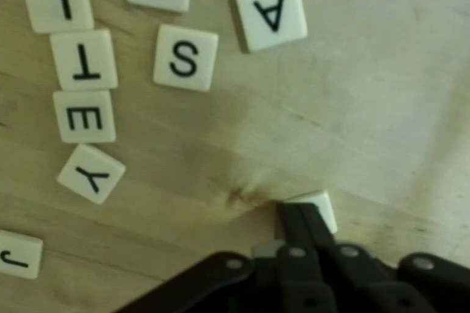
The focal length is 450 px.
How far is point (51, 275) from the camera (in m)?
0.190
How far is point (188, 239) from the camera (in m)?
0.181
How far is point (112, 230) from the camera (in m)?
0.180
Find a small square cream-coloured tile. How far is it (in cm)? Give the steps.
Pixel: (91, 174)
Endpoints: (68, 160), (114, 187)
Span in pixels = sqrt((114 - 68)^2 + (187 - 160)^2) = 53 px
True span: about 1.9 cm
Depth = focal length * true span / span in pixels = 450 * 1.9 / 53 = 16.1 cm
